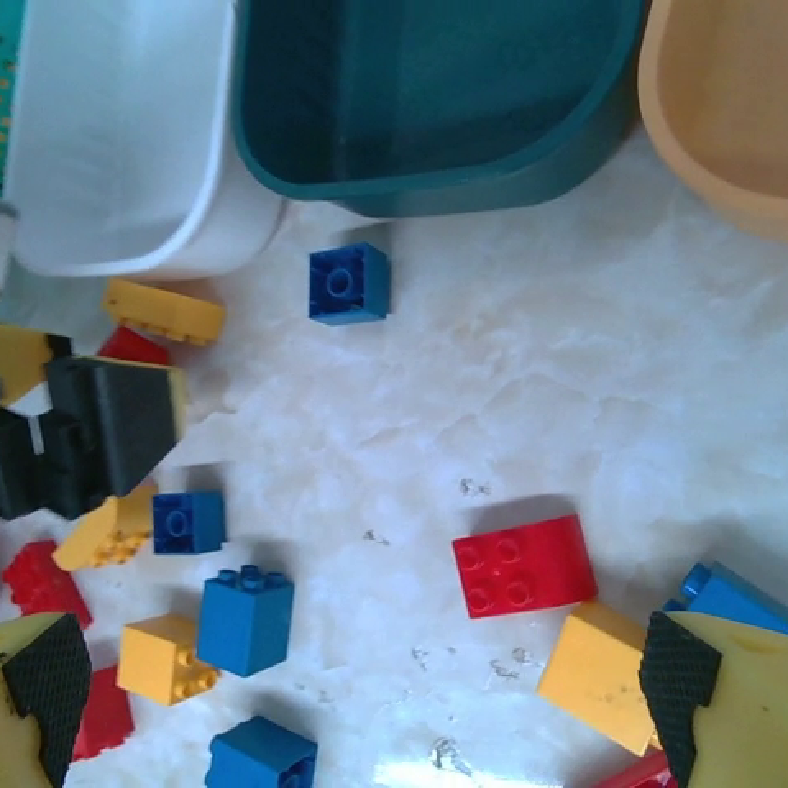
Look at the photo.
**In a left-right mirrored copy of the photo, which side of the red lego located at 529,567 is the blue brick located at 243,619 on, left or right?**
Right

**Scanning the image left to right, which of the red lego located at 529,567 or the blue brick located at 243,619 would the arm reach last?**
The red lego

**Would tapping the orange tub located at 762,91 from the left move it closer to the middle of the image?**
No

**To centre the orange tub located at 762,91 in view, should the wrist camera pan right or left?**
Right

